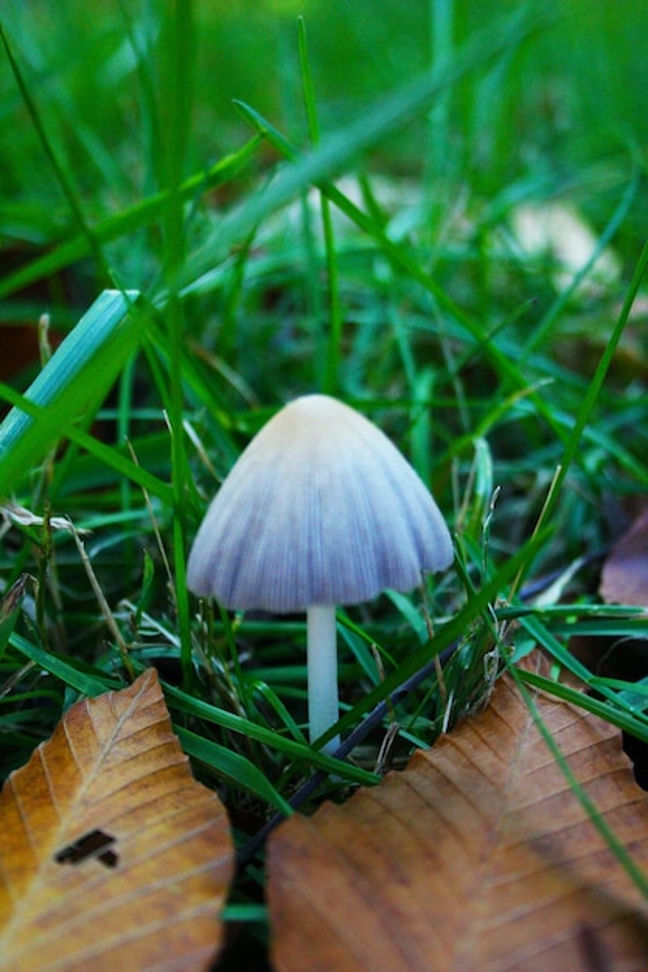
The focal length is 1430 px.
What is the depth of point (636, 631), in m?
0.176
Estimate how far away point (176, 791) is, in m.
0.148
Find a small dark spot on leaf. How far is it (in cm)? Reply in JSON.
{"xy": [89, 850], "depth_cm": 14.8}
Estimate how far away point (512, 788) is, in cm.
14.9
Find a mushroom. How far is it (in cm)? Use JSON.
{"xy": [317, 531], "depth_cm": 14.5}
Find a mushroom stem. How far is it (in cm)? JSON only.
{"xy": [322, 673], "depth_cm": 16.1}
